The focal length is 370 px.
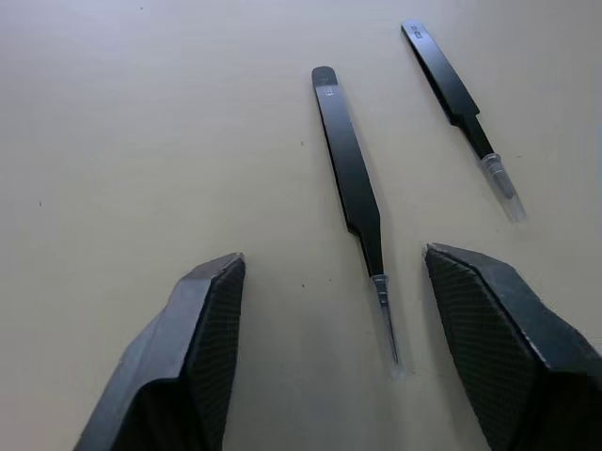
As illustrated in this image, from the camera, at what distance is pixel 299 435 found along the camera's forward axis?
0.281ft

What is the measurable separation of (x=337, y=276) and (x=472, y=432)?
0.05 m

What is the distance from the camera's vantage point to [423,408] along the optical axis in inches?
3.43

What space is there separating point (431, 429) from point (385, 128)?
0.10 m

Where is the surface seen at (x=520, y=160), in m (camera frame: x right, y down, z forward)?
(0.073, -0.021, 0.122)

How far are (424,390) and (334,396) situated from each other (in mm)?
22

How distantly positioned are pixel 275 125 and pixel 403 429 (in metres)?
0.10

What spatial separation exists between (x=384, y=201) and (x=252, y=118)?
0.06m

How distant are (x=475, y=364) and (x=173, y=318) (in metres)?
0.06

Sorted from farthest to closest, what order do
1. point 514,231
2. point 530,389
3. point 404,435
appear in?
point 514,231, point 404,435, point 530,389

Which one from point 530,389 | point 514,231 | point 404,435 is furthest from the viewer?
point 514,231

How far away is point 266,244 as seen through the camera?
110 mm

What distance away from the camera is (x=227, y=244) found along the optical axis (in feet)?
0.36

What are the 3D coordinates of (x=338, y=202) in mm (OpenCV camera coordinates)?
(12, -7, 117)

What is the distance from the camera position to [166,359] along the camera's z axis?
2.37 inches

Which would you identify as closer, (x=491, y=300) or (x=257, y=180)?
(x=491, y=300)

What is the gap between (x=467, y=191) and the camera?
0.12 meters

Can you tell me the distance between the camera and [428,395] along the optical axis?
8.9 centimetres

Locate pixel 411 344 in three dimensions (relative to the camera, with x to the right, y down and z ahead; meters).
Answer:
(0.028, 0.031, 0.095)

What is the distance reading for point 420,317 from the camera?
0.10 m

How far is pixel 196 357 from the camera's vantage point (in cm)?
6.1

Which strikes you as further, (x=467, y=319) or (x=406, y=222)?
(x=406, y=222)

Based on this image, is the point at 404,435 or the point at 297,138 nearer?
the point at 404,435
